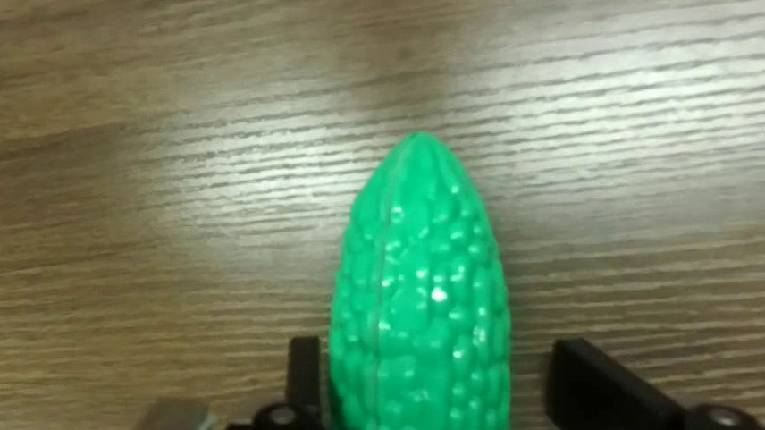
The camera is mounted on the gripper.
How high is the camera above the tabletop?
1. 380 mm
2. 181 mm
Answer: 2
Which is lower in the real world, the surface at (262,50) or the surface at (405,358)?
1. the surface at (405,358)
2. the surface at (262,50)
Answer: 2
